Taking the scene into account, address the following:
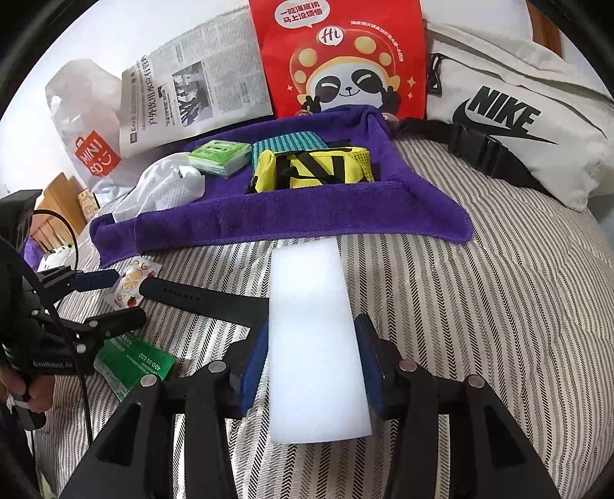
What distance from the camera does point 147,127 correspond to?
0.276 meters

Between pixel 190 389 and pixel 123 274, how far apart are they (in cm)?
21.1

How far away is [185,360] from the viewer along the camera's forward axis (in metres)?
0.125

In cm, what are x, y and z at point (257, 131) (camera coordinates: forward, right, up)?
(30.4, -8.0, 19.0)

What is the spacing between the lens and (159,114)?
28.0cm

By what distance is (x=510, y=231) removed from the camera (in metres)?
0.149

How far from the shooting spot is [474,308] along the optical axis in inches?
4.62

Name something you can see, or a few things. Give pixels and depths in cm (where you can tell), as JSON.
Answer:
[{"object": "grey Nike waist bag", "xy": [517, 114]}, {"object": "red panda bag", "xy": [341, 57]}, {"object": "white foam block", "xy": [311, 338], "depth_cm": 9.5}, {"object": "Miniso plastic bag", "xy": [91, 127]}, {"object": "newspaper", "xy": [191, 84], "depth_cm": 26.0}, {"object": "striped bedcover", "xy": [499, 307], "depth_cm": 11.3}]

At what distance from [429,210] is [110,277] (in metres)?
0.299

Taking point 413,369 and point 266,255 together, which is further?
point 266,255

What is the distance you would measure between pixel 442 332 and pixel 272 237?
13.6 cm

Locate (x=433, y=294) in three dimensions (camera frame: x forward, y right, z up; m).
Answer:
(0.129, 0.074, -0.021)

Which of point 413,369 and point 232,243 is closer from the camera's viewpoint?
point 413,369

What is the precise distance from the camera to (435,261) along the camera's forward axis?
0.145 meters

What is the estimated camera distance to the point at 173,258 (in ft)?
0.628

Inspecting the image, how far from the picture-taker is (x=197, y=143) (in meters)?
0.318

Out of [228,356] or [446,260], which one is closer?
[228,356]

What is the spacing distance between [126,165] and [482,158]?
0.554 meters
